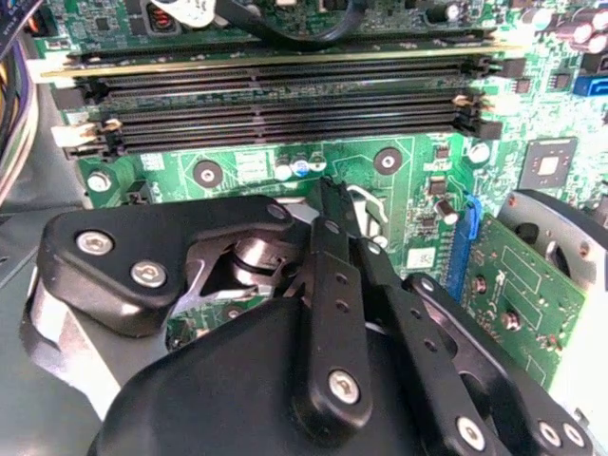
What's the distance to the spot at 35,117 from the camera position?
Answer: Roughly 14.0 centimetres.
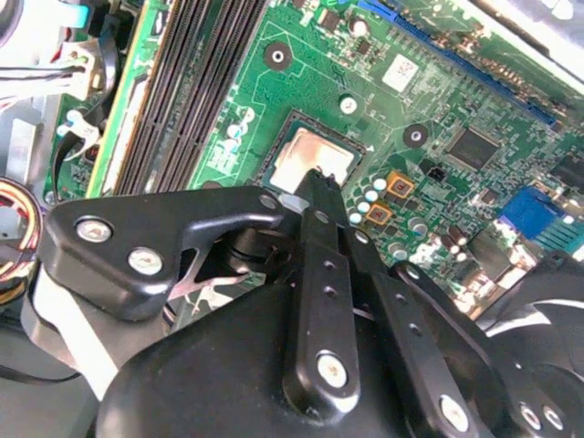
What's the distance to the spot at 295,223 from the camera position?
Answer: Roughly 11.8 centimetres.
